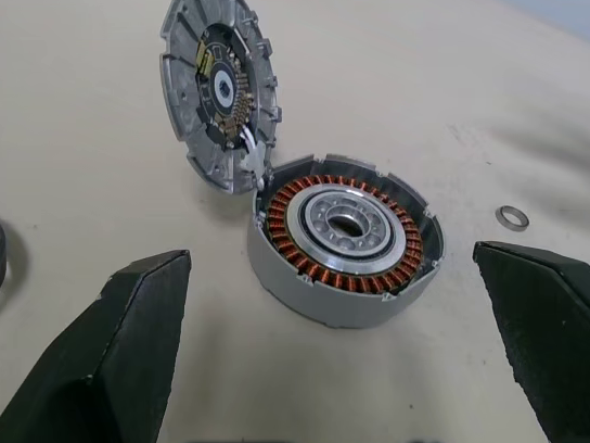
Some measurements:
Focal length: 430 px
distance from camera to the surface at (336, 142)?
approx. 10.7 inches

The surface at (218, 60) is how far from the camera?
approx. 6.8 inches

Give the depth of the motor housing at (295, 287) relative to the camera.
approx. 6.7 inches

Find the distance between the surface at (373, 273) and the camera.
approx. 7.0 inches

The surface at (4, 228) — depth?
approx. 6.8 inches

